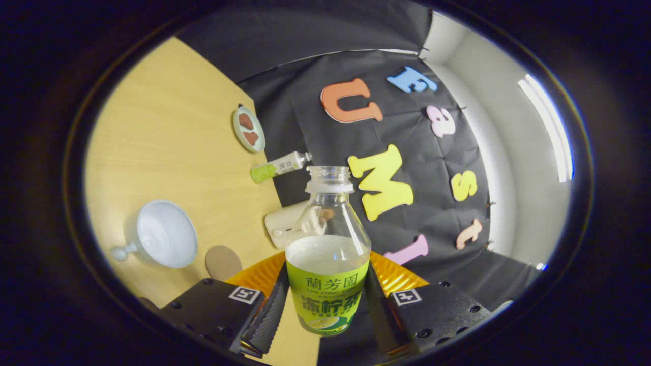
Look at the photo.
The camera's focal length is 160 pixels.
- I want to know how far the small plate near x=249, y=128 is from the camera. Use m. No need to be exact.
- Looking through the camera, the small plate near x=249, y=128 is about 0.55 meters away.
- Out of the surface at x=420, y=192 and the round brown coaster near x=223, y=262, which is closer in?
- Of the round brown coaster near x=223, y=262 and the surface at x=420, y=192, the one nearer the lens is the round brown coaster near x=223, y=262.
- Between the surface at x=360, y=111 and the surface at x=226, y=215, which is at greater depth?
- From the camera's viewpoint, the farther of the surface at x=360, y=111 and the surface at x=226, y=215 is the surface at x=360, y=111.
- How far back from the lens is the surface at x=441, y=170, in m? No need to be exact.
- The range from the camera to the surface at x=441, y=170 is 0.76 meters.
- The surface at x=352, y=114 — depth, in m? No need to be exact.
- The surface at x=352, y=114 lies at roughly 0.72 meters from the camera.
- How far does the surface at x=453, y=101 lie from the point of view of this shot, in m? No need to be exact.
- The camera sees the surface at x=453, y=101 at a depth of 0.76 meters.
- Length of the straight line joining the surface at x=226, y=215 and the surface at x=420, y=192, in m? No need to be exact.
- The distance separating the surface at x=226, y=215 and the surface at x=420, y=192 is roughly 0.84 meters.
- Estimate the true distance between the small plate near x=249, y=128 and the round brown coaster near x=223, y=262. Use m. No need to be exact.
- Straight-line distance, the small plate near x=249, y=128 to the round brown coaster near x=223, y=262: 0.54 meters.
